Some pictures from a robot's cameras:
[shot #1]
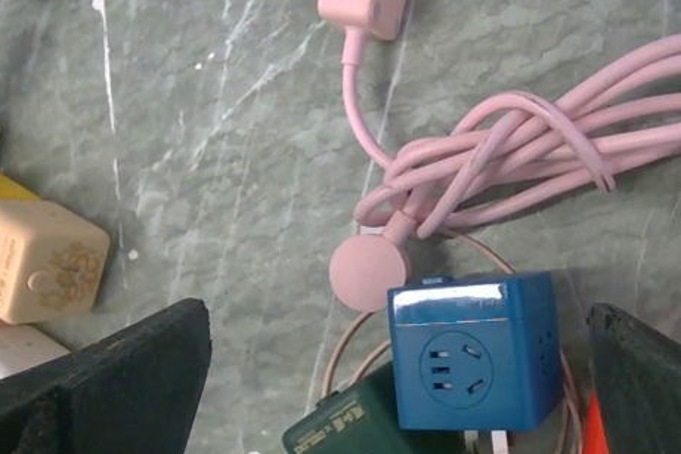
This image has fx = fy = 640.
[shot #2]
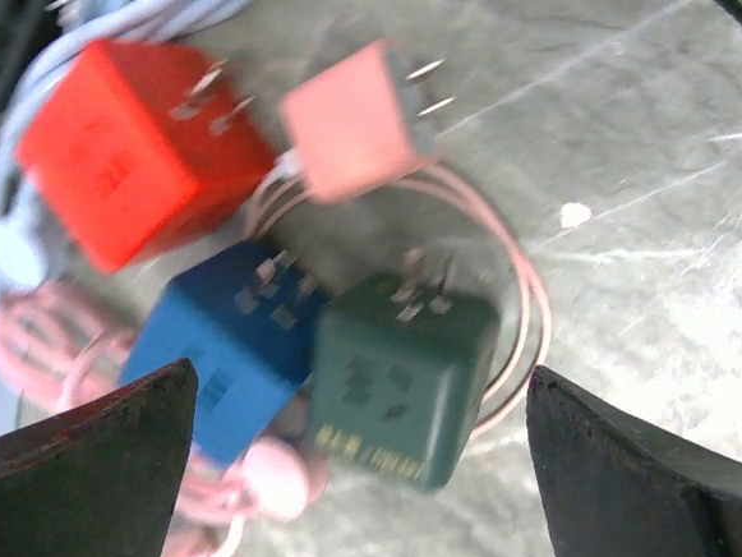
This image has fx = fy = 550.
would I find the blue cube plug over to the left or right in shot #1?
right
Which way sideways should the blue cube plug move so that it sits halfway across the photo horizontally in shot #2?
right
